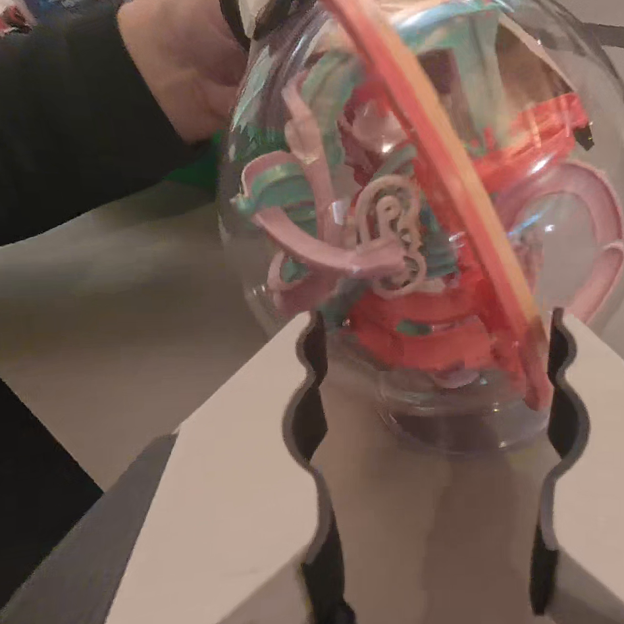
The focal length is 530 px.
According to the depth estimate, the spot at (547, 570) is 6.5 centimetres from the camera.
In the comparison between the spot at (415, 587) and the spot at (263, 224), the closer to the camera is the spot at (263, 224).
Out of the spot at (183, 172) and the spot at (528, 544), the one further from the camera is the spot at (183, 172).
